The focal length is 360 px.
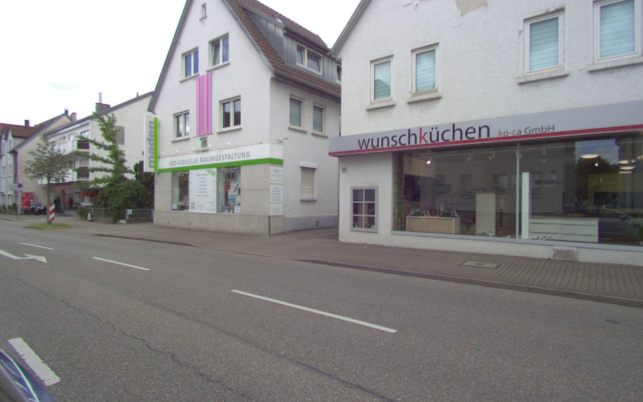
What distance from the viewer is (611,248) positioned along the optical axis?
830cm

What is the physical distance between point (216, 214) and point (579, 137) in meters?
14.1

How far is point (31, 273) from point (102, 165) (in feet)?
103

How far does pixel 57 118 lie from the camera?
45307 mm

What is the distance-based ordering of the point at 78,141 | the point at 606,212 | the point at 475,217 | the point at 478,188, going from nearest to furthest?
the point at 475,217 → the point at 478,188 → the point at 606,212 → the point at 78,141

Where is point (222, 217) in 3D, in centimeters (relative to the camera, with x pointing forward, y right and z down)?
(1676, -465, 76)

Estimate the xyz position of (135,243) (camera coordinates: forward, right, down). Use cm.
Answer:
(1400, -736, 161)

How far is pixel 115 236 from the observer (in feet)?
53.2

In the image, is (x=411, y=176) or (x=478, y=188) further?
(x=411, y=176)

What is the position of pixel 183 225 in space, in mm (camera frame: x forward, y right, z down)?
(18843, -7294, 1229)

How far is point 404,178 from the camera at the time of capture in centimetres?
1201

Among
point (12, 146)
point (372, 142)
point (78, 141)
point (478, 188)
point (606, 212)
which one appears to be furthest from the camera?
point (12, 146)

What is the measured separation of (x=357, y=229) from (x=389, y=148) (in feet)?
9.51

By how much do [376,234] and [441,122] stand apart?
3929 mm

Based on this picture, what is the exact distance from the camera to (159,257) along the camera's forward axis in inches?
396

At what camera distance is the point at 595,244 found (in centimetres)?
847

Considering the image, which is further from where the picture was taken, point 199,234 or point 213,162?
point 213,162

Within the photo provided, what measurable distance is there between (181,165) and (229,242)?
7.52 meters

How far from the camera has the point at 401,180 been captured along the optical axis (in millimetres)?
11824

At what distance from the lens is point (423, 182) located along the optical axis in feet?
48.7

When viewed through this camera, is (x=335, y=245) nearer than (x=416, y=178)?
Yes

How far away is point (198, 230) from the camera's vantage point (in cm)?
1779

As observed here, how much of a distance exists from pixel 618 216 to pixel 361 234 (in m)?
11.0
